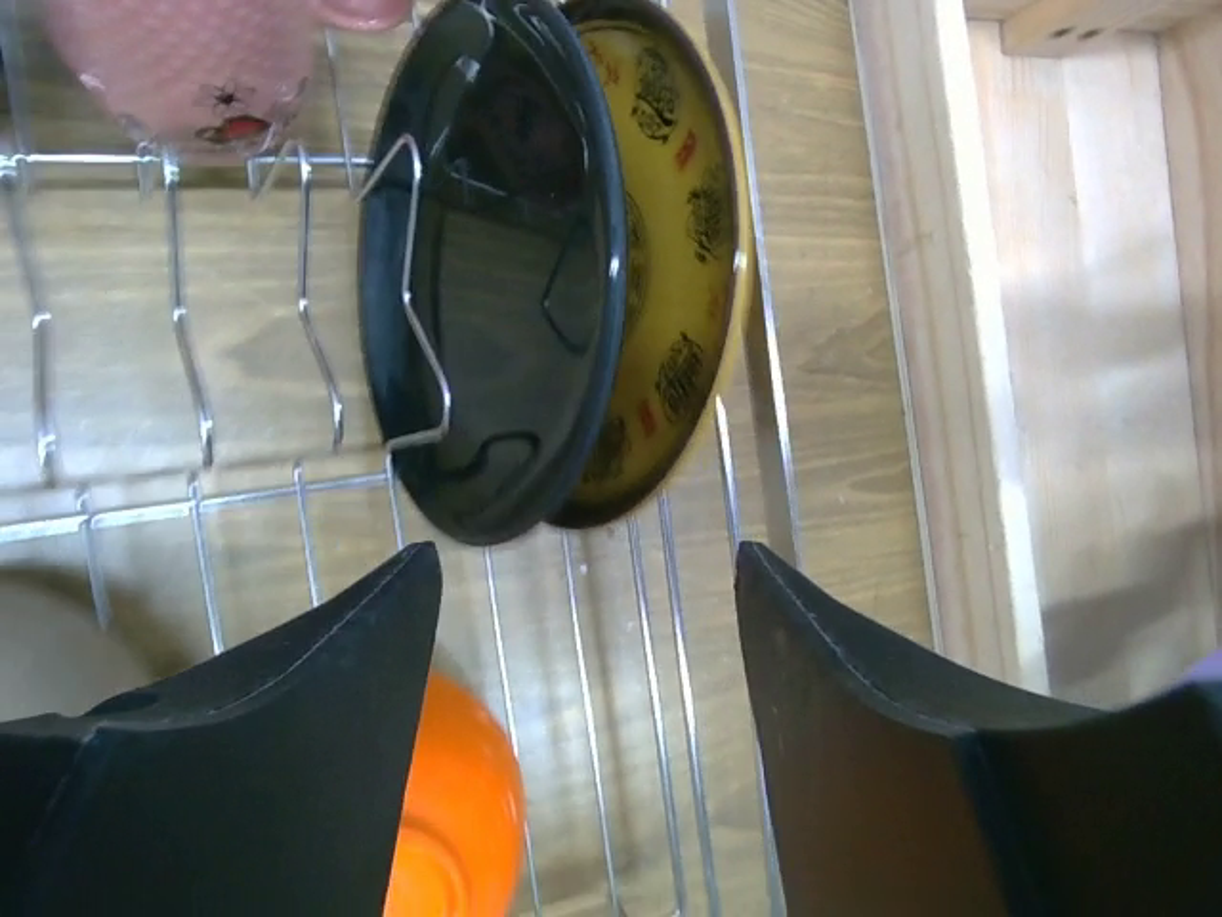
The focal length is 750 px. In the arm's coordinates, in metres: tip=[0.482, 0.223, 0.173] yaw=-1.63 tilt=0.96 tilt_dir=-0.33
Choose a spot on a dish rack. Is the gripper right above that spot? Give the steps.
Dish rack: at (316, 478)
Where the gripper would land: (529, 548)
Offset right in the image ≈ -0.052 m
Offset up in the image ≈ 0.020 m
Image right, in the arm's axes = (cos(yaw), sin(yaw)) = (cos(-1.63), sin(-1.63)) = (-0.059, -0.998)
Image up, in the arm's axes = (-sin(yaw), cos(yaw)) = (0.998, -0.059)
Move = offset right * image right + offset up * image up = -0.052 * (-0.059, -0.998) + 0.020 * (0.998, -0.059) = (0.023, 0.051) m
Goal = tip + move = (0.482, 0.223) + (0.023, 0.051) = (0.505, 0.274) m
Distance to move = sqrt(0.023^2 + 0.051^2) = 0.056 m
Lined up (within 0.02 m)? 0.056 >= 0.02, so no
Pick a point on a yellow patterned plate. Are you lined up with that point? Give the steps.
Yellow patterned plate: at (673, 113)
Where the gripper would land: (529, 548)
Offset right in the image ≈ 0.032 m
Offset up in the image ≈ 0.108 m
Image right, in the arm's axes = (cos(yaw), sin(yaw)) = (cos(-1.63), sin(-1.63)) = (-0.059, -0.998)
Image up, in the arm's axes = (-sin(yaw), cos(yaw)) = (0.998, -0.059)
Move = offset right * image right + offset up * image up = 0.032 * (-0.059, -0.998) + 0.108 * (0.998, -0.059) = (0.106, -0.038) m
Goal = tip + move = (0.482, 0.223) + (0.106, -0.038) = (0.588, 0.185) m
Distance to move = sqrt(0.106^2 + (-0.038)^2) = 0.113 m
Lined up (within 0.02 m)? 0.113 >= 0.02, so no
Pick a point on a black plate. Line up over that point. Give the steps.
Black plate: at (520, 285)
Where the gripper would land: (529, 548)
Offset right in the image ≈ -0.004 m
Offset up in the image ≈ 0.065 m
Image right, in the arm's axes = (cos(yaw), sin(yaw)) = (cos(-1.63), sin(-1.63)) = (-0.059, -0.998)
Image up, in the arm's axes = (-sin(yaw), cos(yaw)) = (0.998, -0.059)
Move = offset right * image right + offset up * image up = -0.004 * (-0.059, -0.998) + 0.065 * (0.998, -0.059) = (0.065, 0.000) m
Goal = tip + move = (0.482, 0.223) + (0.065, 0.000) = (0.547, 0.223) m
Distance to move = sqrt(0.065^2 + 0.000^2) = 0.065 m
Lined up before moving (within 0.02 m)? 0.065 >= 0.02, so no
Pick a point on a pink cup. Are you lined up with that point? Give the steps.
Pink cup: at (201, 77)
Where the gripper would land: (529, 548)
Offset right in the image ≈ -0.079 m
Offset up in the image ≈ 0.122 m
Image right, in the arm's axes = (cos(yaw), sin(yaw)) = (cos(-1.63), sin(-1.63)) = (-0.059, -0.998)
Image up, in the arm's axes = (-sin(yaw), cos(yaw)) = (0.998, -0.059)
Move = offset right * image right + offset up * image up = -0.079 * (-0.059, -0.998) + 0.122 * (0.998, -0.059) = (0.126, 0.072) m
Goal = tip + move = (0.482, 0.223) + (0.126, 0.072) = (0.608, 0.295) m
Distance to move = sqrt(0.126^2 + 0.072^2) = 0.145 m
Lined up (within 0.02 m)? 0.145 >= 0.02, so no
